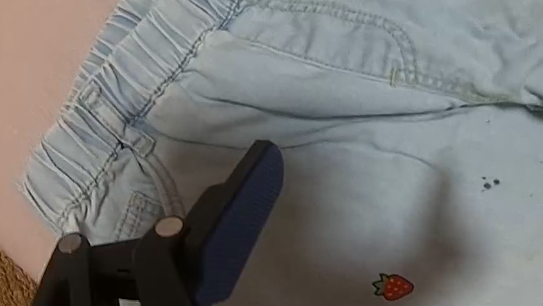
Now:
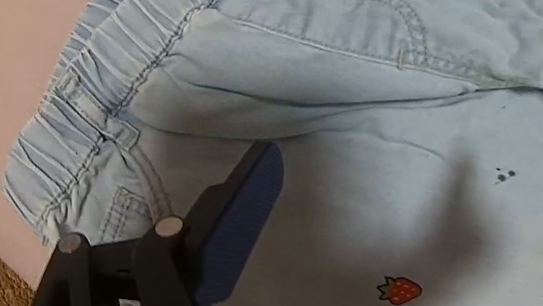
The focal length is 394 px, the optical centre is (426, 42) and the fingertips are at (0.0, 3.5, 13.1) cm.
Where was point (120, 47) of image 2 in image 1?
[139, 63]
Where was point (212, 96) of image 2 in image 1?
[223, 108]
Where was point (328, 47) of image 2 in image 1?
[329, 66]
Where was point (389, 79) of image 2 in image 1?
[383, 95]
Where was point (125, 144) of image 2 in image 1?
[141, 151]
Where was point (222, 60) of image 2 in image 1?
[233, 76]
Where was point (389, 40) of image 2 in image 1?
[383, 60]
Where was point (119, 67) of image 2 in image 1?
[138, 81]
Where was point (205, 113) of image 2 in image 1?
[217, 124]
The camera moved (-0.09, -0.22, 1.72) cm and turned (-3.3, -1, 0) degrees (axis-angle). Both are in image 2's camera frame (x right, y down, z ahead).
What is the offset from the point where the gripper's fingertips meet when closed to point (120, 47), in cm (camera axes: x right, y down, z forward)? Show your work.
Match in image 1: (139, 63)
Lens distortion: too large to triangulate
Depth by eye ≈ 12.6 cm
Right of the camera ≈ -12.6 cm
Down from the camera ≈ 0.2 cm
From the fingertips = (right, down, depth) - fingertips = (-12.6, 0.2, 12.6) - (0.0, 3.5, 13.1) = (-12.6, -3.3, -0.5) cm
Is that point where the fingertips would close? no
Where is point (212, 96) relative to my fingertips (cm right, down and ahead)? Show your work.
Match in image 1: (223, 108)
Lens distortion: large, but it mostly cancels out here
Corrected for the turn = (223, 108) rotated by (3.3, 1, 0) degrees = (233, 84)
Disparity in x = 233 - 212 = 21 px
Pixels from centre = 233 - 426 = -193 px
Depth = (focal length · move right - pixels from centre · move ahead) / disparity = (394 · (-0.09) - (-193) · 1.72) / 21 = (-35.46 - (-331.96)) / 21 = 296.5 / 21 = 14.1 cm
Right of the camera ≈ -8.6 cm
Down from the camera ≈ 2.2 cm
From the fingertips = (right, down, depth) - fingertips = (-8.6, 2.2, 14.1) - (0.0, 3.5, 13.1) = (-8.6, -1.3, 1.0) cm
Is that point where the fingertips would close? no
